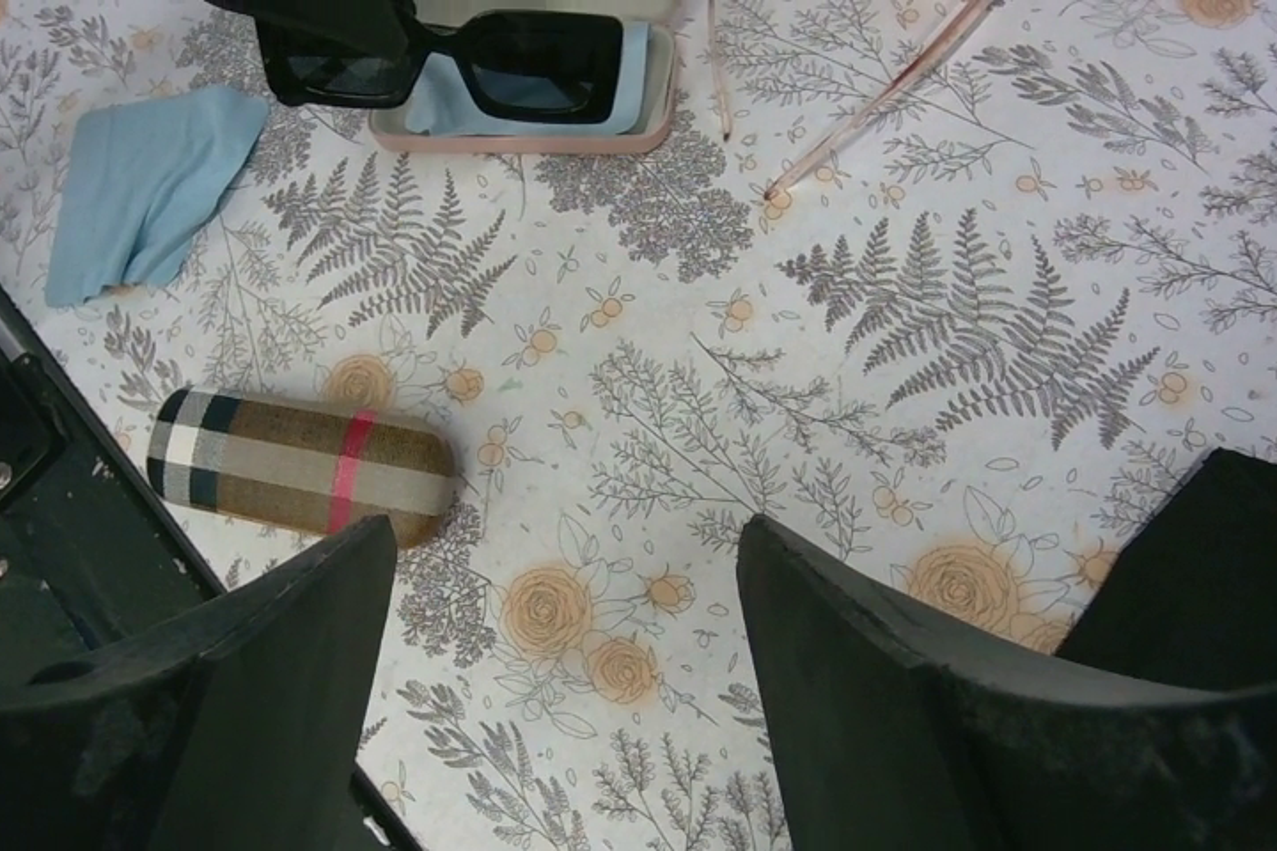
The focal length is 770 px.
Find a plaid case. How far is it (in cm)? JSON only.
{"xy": [300, 465], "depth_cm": 34.3}
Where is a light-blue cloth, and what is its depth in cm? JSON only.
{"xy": [158, 149], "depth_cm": 45.6}
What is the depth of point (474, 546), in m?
0.356
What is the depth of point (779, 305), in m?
0.355
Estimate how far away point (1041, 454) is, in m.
0.315
